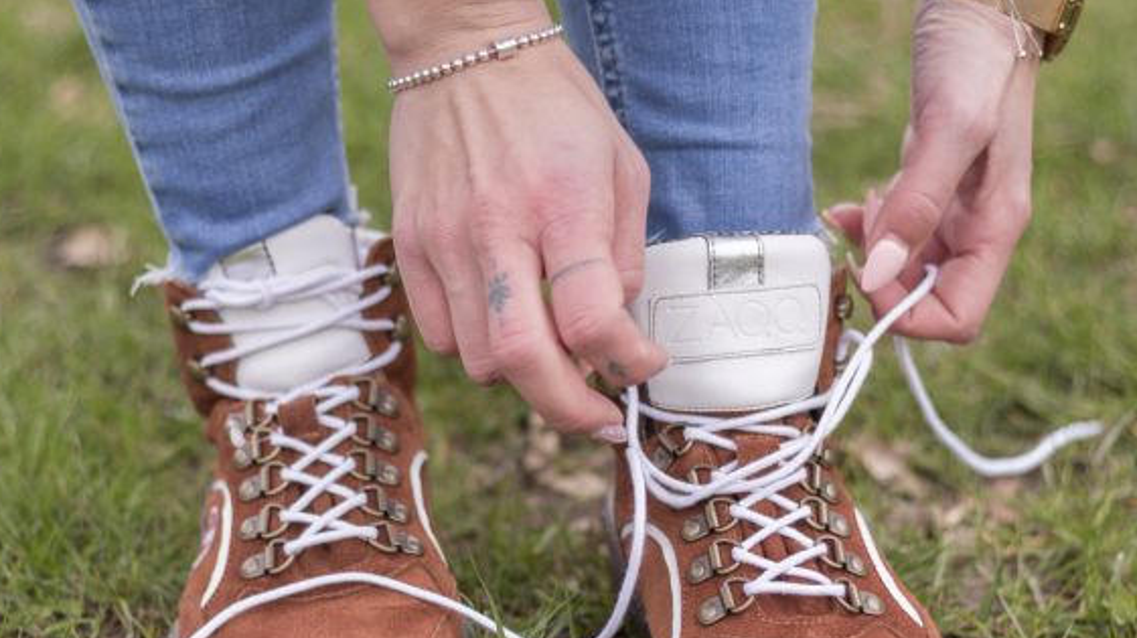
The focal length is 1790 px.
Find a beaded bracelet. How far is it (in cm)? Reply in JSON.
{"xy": [473, 59], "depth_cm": 54.6}
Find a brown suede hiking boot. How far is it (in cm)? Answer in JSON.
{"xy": [779, 576], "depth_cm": 63.0}
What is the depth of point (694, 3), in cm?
60.4
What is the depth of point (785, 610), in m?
0.62
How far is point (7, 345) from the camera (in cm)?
88.5
